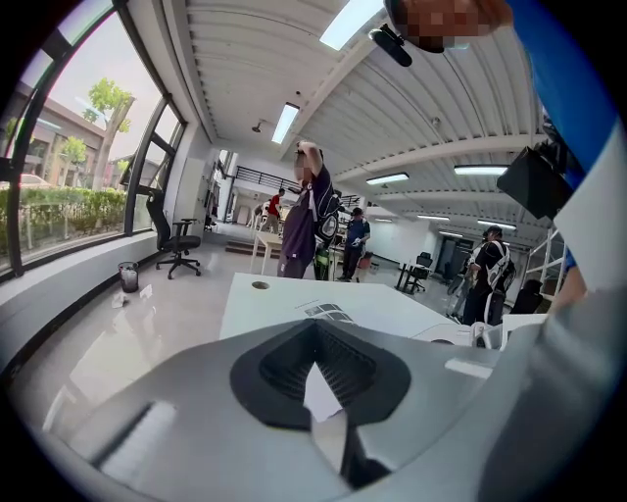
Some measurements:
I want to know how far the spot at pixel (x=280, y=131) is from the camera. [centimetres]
about 209 cm
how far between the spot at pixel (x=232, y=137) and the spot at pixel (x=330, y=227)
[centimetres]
about 396 cm
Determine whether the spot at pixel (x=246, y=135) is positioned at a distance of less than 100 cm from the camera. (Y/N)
N
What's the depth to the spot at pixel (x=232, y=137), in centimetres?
about 299 cm
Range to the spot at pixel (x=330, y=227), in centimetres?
about 109 cm
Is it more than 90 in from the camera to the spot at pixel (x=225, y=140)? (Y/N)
Y
